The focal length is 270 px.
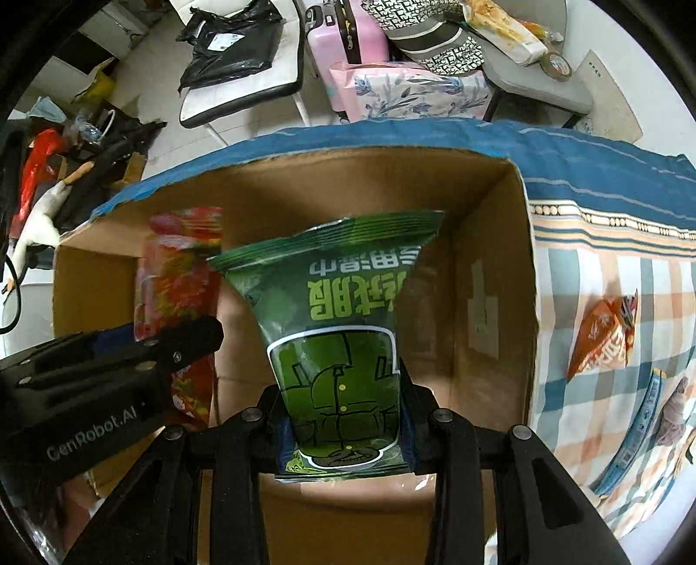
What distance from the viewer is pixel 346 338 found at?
82 millimetres

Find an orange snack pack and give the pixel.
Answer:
(604, 334)

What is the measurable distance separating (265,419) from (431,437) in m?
0.05

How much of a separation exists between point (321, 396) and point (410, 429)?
3.1 cm

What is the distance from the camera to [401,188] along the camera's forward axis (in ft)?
0.38

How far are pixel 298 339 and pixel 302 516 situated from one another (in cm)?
20.4

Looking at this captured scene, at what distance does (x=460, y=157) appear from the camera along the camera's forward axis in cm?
8.5

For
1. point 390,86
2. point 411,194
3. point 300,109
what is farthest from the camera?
point 300,109

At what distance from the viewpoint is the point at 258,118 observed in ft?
3.35

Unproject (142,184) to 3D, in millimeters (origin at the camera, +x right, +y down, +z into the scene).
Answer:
(-254, -138, 241)

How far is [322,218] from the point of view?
15.5cm

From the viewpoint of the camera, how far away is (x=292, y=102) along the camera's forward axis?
991 millimetres

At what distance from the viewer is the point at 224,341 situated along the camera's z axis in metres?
0.21

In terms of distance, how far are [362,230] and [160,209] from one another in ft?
0.39

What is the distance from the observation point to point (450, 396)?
0.18m

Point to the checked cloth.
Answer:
(583, 278)

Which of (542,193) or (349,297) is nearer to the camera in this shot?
(349,297)

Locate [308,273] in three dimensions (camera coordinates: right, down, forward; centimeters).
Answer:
(-1.2, -0.7, 8.2)

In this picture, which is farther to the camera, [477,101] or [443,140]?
[477,101]

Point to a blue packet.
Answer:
[643,421]
